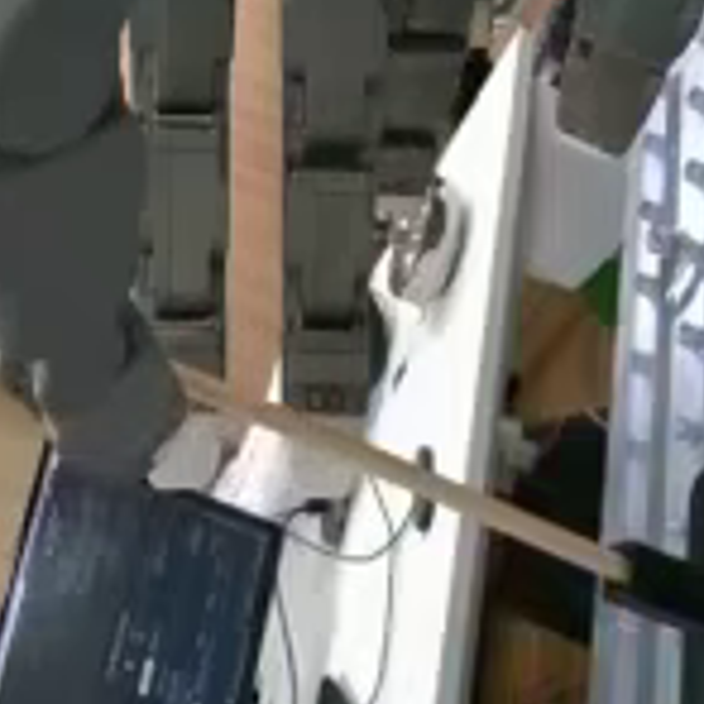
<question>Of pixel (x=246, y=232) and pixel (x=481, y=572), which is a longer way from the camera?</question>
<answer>pixel (x=246, y=232)</answer>
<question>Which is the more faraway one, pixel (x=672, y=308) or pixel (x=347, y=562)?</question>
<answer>pixel (x=347, y=562)</answer>
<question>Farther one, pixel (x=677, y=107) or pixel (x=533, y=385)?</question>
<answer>pixel (x=533, y=385)</answer>
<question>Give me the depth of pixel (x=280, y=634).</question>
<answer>102.4 cm</answer>
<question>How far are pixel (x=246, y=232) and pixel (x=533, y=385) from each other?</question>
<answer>122.3 cm</answer>
